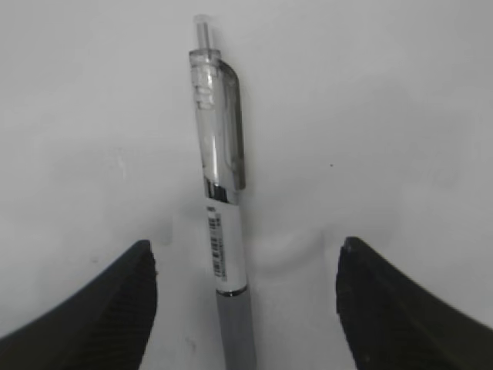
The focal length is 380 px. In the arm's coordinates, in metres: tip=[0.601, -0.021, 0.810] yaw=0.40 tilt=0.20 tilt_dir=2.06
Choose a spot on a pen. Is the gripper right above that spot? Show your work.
Pen: pixel (214, 80)
Going straight down, the gripper lands at: (244, 234)
Offset right in the picture ≈ -0.010 m
Offset up in the picture ≈ 0.052 m
Picture right, in the arm's axes = (cos(yaw), sin(yaw)) = (cos(0.40), sin(0.40)) = (0.921, 0.389)
Picture up, in the arm's axes = (-sin(yaw), cos(yaw)) = (-0.389, 0.921)
Move = offset right · picture right + offset up · picture up = -0.010 · (0.921, 0.389) + 0.052 · (-0.389, 0.921) = (-0.029, 0.044) m
New position = tip + move = (0.601, -0.021) + (-0.029, 0.044) = (0.572, 0.023) m
Distance to move = √((-0.029)² + 0.044²) = 0.053 m
Lined up (within 0.02 m)? 0.053 ≥ 0.02, so no
